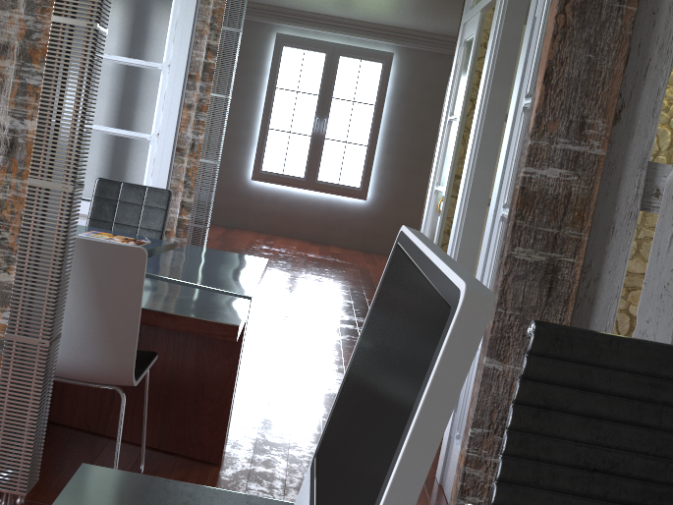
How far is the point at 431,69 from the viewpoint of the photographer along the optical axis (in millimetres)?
11640

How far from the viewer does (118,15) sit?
5447 mm

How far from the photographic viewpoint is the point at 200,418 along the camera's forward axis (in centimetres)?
340

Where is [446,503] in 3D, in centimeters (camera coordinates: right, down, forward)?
(43, 99, 350)

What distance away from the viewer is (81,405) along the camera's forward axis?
3.47 metres

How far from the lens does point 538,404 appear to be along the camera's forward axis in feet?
5.87

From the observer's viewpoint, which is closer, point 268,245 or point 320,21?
point 268,245

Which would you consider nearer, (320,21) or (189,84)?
(189,84)

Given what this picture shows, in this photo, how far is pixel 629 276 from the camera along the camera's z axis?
5701 millimetres

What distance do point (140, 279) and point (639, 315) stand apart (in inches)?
53.3

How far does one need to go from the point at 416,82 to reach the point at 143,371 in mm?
9360

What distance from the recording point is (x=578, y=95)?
202 centimetres

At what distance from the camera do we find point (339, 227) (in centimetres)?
1188

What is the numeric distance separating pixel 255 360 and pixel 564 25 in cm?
345

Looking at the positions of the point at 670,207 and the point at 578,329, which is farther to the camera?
the point at 670,207

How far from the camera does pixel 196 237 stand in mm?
5232

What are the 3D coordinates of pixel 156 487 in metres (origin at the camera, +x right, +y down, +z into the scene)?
(-0.28, 0.36, 1.34)

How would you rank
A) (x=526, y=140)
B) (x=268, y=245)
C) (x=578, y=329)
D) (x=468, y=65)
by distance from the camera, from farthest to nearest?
(x=268, y=245), (x=468, y=65), (x=526, y=140), (x=578, y=329)

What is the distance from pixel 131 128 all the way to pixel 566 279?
4024 mm

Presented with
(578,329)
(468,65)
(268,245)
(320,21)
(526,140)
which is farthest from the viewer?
(320,21)

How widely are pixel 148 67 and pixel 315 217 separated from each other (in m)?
6.78

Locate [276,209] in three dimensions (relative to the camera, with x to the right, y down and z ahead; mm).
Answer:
(-820, -584, 11832)

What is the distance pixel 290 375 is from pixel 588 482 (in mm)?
3241
